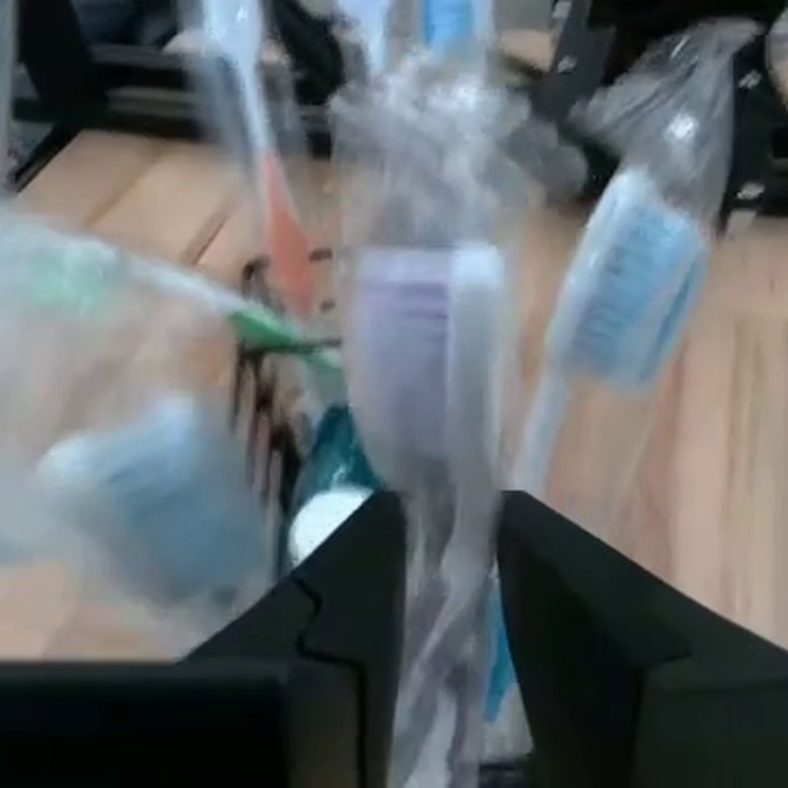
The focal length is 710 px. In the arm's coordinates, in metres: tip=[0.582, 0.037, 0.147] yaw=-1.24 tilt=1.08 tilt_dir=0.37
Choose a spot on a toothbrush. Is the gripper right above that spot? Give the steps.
Toothbrush: pixel (287, 244)
Going straight down, the gripper lands at: (448, 769)
Gap right in the image ≈ -0.043 m
Gap up in the image ≈ 0.118 m
Image right, in the arm's axes = (cos(yaw), sin(yaw)) = (cos(-1.24), sin(-1.24)) = (0.325, -0.946)
Image up, in the arm's axes = (-sin(yaw), cos(yaw)) = (0.946, 0.325)
Move = gap right · image right + gap up · image up = -0.043 · (0.325, -0.946) + 0.118 · (0.946, 0.325) = (0.098, 0.079) m
Target = tip + move = (0.582, 0.037) + (0.098, 0.079) = (0.680, 0.116) m
Distance to move = √(0.098² + 0.079²) = 0.126 m
Lined up (within 0.02 m)? 0.126 ≥ 0.02, so no
